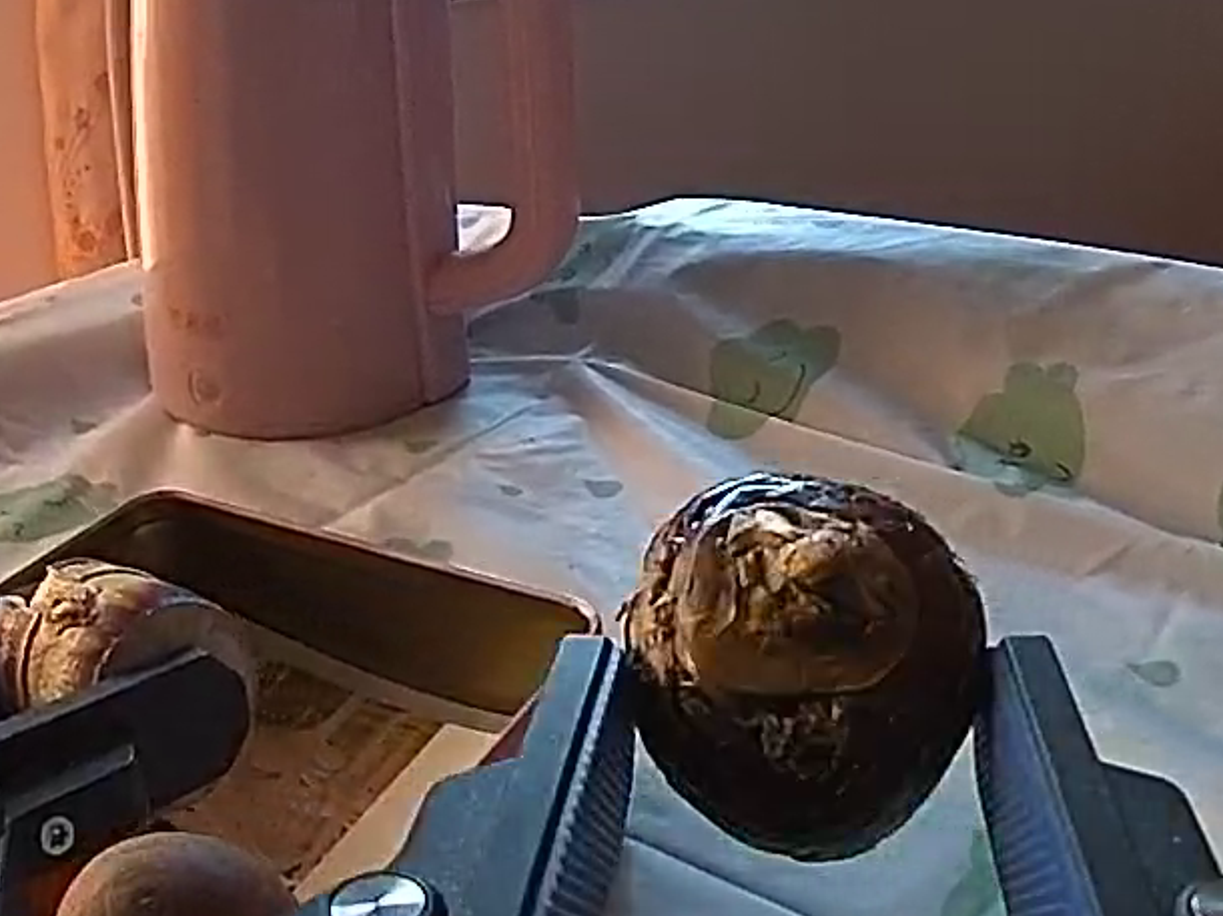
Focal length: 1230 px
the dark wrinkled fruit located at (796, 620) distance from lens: 11 centimeters.
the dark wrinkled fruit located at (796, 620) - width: 4 centimeters.
